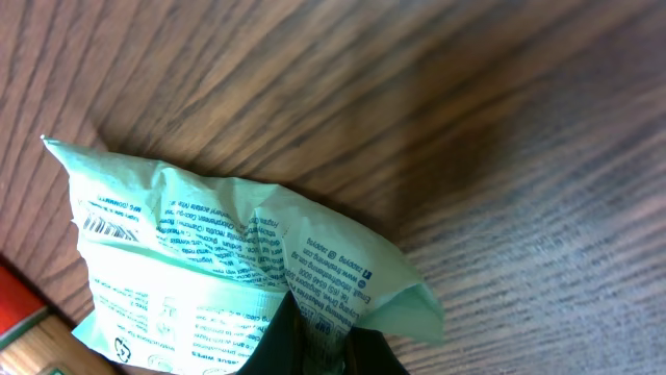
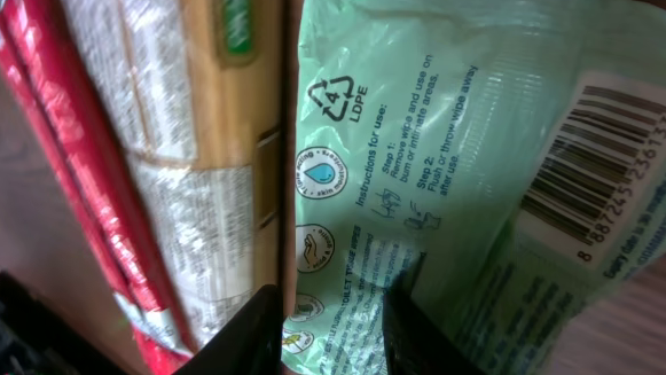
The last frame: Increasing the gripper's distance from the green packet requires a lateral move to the left.
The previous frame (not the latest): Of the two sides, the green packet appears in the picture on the left.
